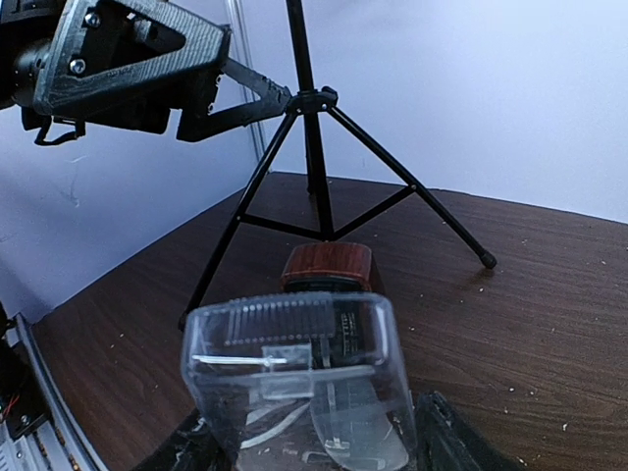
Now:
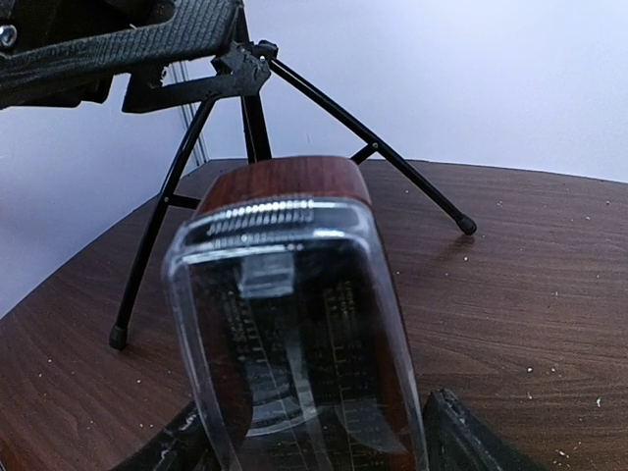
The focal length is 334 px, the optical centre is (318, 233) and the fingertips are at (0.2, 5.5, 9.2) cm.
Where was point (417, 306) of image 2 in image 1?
[431, 325]
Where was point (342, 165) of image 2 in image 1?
[361, 253]
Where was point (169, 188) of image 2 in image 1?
[241, 209]
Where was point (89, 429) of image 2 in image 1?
[154, 391]
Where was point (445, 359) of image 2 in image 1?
[444, 370]
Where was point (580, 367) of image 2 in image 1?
[556, 395]
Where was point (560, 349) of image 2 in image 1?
[543, 377]
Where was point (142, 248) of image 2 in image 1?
[217, 255]
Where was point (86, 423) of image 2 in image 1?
[152, 387]
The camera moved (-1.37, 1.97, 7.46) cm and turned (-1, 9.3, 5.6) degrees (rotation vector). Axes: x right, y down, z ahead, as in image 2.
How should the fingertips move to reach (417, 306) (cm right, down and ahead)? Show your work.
Same point in image 1: (431, 325)
Lens distortion: too large to triangulate
Depth by eye: about 29.4 cm
Right of the camera: about 9.1 cm
Down from the camera: about 6.8 cm
Offset = (right, down, depth) - fingertips = (9.1, 6.8, 29.4) - (0.2, 5.5, 9.2) = (8.9, 1.3, 20.2) cm
Between the fingers? no
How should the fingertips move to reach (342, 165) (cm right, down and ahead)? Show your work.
Same point in image 1: (361, 253)
Lens distortion: small
Corrected for the turn = (361, 253) rotated by (1, -9.3, -5.6) degrees = (308, 245)
Disparity in y = 245 - 165 = 80 px
Pixels from centre = 245 - 233 = 12 px
Depth = (focal length * move down - pixels from centre * move ahead) / disparity = (334 * 1.97 - 12 * 7.46) / 80 = (657.98 - 89.52) / 80 = 568.46 / 80 = 7.1 cm
Right of the camera = (x - centre x) * depth / focal length = (342 - 318) * 7.1 / 334 = 0.5 cm
Down from the camera = (y - centre y) * depth / focal length = (165 - 233) * 7.1 / 334 = -1.4 cm
Offset = (right, down, depth) - fingertips = (0.5, -1.4, 7.1) - (0.2, 5.5, 9.2) = (0.3, -6.9, -2.1) cm
Between the fingers? no
